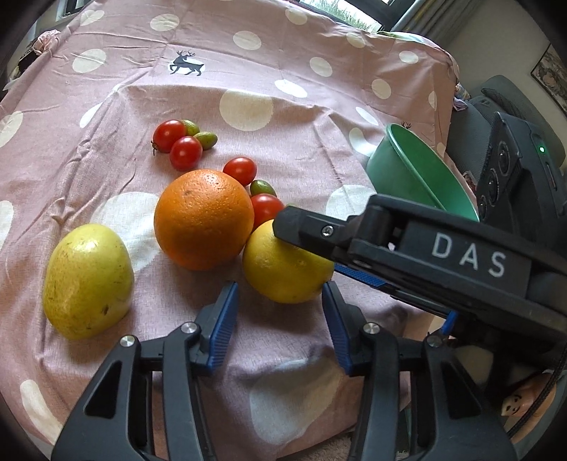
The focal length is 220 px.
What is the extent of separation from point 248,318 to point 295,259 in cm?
4.9

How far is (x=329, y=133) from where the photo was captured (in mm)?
248

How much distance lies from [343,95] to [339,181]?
367mm

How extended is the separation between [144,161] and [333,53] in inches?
22.51

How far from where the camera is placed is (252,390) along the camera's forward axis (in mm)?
87

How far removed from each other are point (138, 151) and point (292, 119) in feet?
0.614

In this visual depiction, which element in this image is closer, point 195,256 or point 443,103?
point 195,256

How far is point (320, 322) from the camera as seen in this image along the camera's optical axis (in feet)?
0.422

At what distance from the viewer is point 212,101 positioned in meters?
0.208

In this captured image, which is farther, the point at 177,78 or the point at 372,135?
the point at 372,135

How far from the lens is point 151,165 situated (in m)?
0.161

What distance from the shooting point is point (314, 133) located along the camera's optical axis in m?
0.250

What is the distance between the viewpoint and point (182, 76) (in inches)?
9.38

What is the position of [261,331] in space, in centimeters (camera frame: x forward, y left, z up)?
(11.8, 1.3, -5.8)

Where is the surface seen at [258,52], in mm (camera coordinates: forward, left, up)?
(353, 57, 394)

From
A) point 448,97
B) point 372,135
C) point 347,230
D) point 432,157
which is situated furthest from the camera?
point 448,97

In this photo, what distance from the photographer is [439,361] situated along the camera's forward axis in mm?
52

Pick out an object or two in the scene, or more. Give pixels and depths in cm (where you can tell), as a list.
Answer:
- yellow-green fruit (88,280)
- lemon (284,273): 11.1 cm
